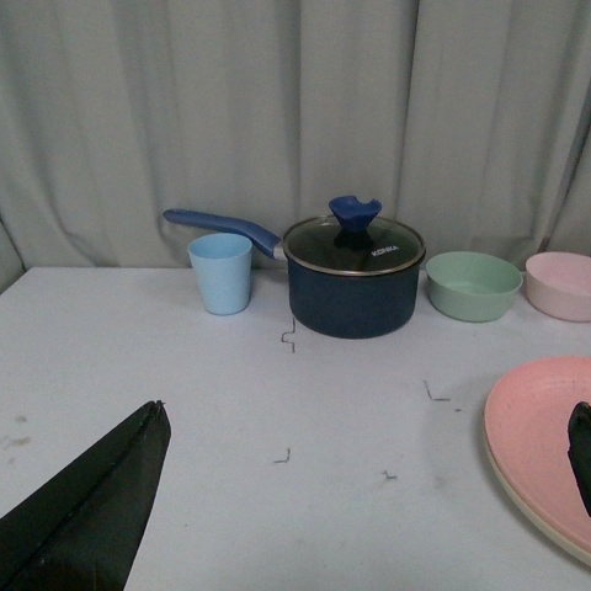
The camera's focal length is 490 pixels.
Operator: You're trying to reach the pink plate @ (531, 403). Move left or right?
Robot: right
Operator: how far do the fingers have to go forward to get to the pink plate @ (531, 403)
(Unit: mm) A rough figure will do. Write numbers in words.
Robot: two hundred sixty-seven millimetres
